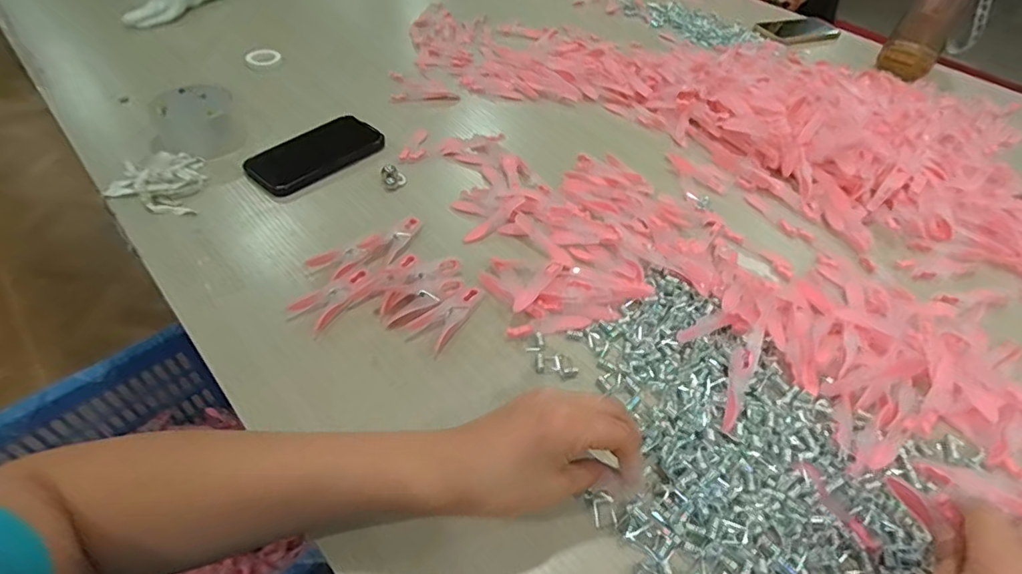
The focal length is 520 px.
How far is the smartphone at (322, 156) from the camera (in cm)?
59.0
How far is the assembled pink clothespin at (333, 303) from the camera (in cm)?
45.8
